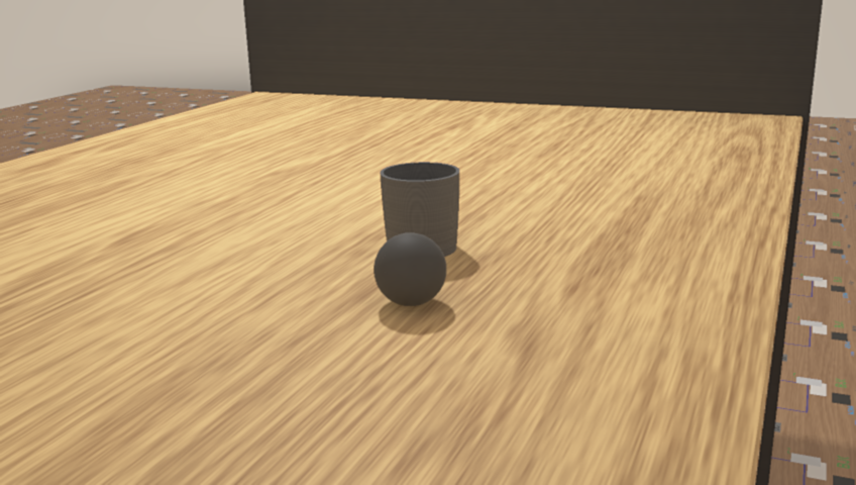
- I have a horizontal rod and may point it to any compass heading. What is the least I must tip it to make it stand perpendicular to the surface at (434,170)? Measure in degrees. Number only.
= 1
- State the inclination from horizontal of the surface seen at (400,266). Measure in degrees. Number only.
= 65
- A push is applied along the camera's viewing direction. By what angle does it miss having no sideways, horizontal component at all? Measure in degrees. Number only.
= 71
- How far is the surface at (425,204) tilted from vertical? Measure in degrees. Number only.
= 2
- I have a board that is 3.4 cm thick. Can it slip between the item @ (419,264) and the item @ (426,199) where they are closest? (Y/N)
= Y
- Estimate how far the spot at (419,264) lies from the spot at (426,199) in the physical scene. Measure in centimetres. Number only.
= 12.2
